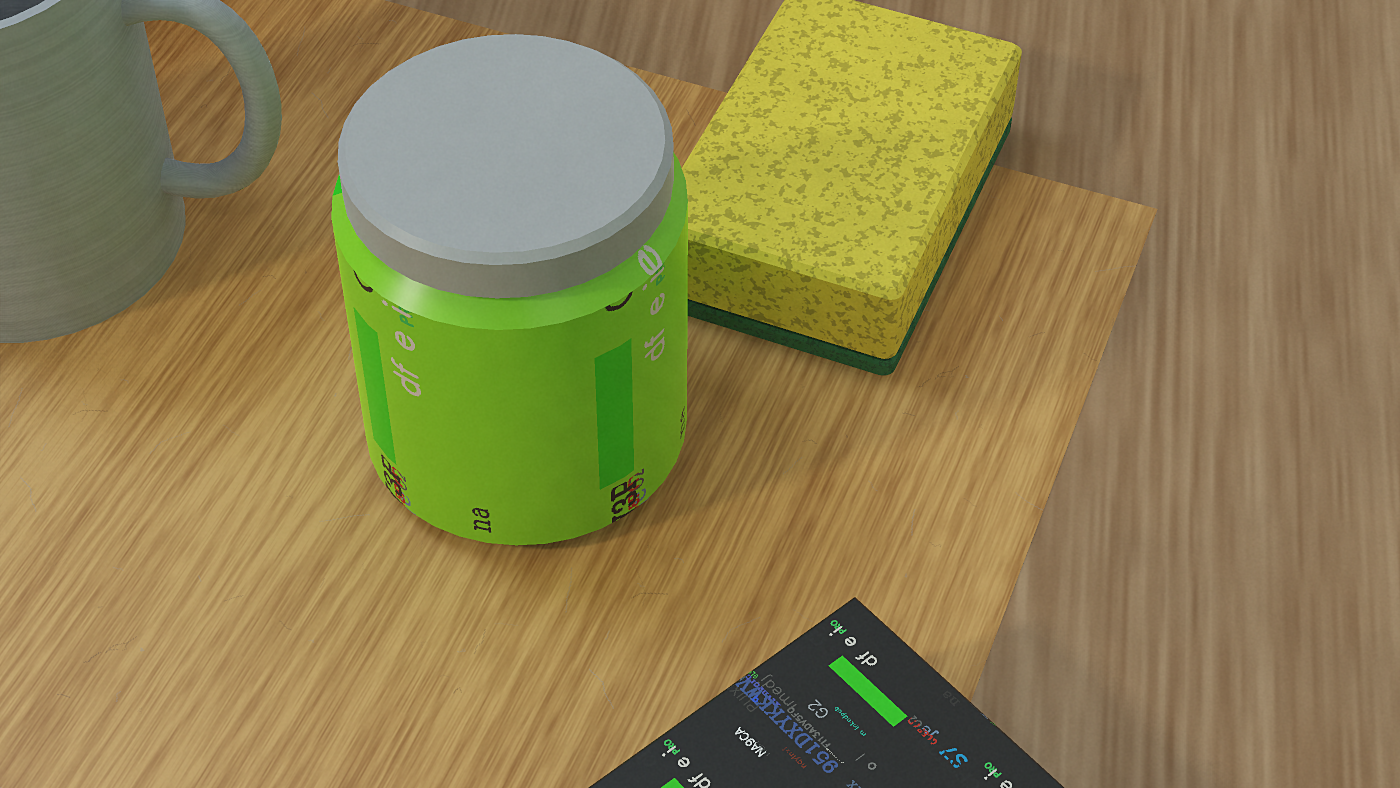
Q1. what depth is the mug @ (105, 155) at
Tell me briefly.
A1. Close to 62 cm.

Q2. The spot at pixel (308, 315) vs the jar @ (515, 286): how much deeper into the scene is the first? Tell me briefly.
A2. It's 13 cm deeper.

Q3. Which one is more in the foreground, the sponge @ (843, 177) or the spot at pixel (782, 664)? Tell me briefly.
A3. It's the spot at pixel (782, 664).

